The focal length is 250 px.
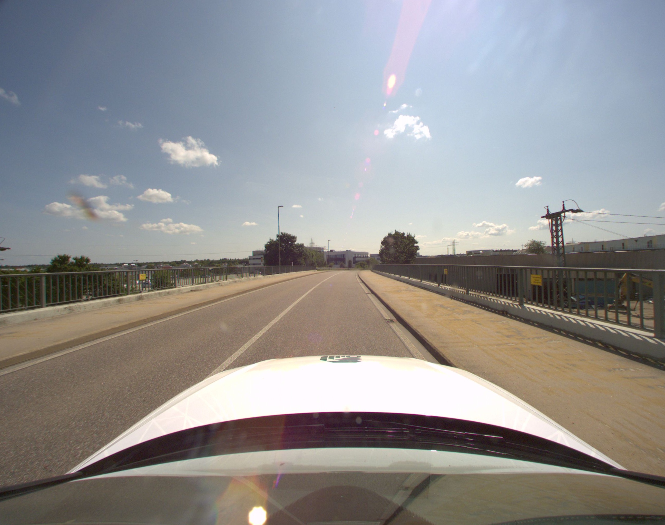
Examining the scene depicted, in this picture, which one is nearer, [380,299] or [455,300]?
[455,300]

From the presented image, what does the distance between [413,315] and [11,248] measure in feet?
98.4

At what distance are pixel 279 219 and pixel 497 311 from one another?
27.3 meters

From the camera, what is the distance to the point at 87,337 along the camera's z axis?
16.2 feet

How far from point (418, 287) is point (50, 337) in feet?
39.9

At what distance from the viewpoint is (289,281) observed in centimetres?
2105

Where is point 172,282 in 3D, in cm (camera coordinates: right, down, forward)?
(-754, 95, 1136)

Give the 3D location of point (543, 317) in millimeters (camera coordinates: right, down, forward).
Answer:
(4084, 1097, 4916)

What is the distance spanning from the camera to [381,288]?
41.9 ft

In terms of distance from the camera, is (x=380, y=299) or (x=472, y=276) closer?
(x=472, y=276)

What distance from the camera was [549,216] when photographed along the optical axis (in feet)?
64.2

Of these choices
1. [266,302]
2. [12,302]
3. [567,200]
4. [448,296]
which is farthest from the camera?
[567,200]

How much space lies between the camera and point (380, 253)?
2107 inches

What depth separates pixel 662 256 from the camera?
4838 centimetres

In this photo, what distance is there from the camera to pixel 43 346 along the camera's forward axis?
4213mm

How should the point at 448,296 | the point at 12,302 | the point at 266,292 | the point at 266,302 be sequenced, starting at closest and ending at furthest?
the point at 12,302
the point at 448,296
the point at 266,302
the point at 266,292

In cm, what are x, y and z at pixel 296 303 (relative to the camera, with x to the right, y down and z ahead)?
(-147, 154, 902)

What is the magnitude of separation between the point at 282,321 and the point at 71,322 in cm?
501

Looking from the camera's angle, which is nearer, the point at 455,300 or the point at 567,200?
the point at 455,300

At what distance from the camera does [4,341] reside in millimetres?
4437

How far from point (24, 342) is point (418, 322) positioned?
7.50 metres

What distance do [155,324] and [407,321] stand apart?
622cm

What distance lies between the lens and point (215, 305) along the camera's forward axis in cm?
898
